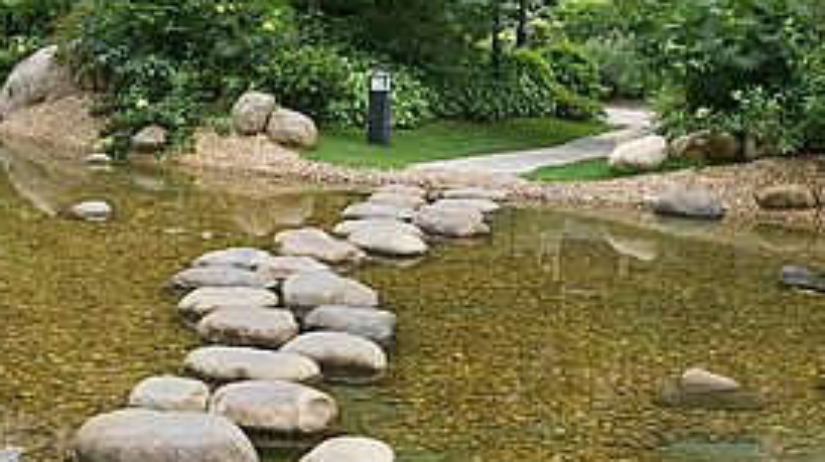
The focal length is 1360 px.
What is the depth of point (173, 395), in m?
5.695
